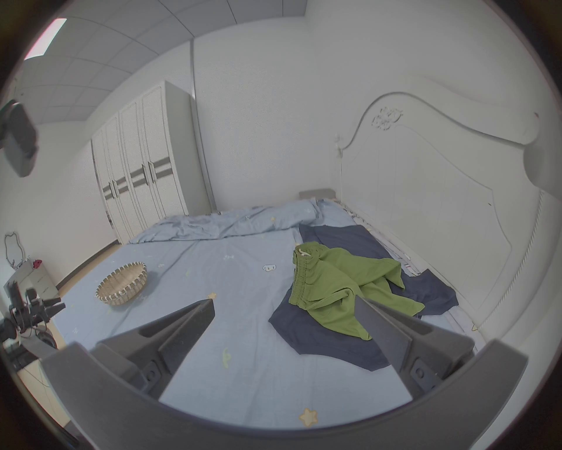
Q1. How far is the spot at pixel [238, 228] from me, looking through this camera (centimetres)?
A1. 91.2 centimetres

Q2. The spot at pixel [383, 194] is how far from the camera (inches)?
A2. 25.0 inches

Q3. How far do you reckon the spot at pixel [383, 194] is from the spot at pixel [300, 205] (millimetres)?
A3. 530 millimetres

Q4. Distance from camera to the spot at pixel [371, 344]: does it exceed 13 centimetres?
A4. yes

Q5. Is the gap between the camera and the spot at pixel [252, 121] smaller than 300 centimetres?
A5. yes

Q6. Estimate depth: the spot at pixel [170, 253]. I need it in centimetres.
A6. 79.4 centimetres

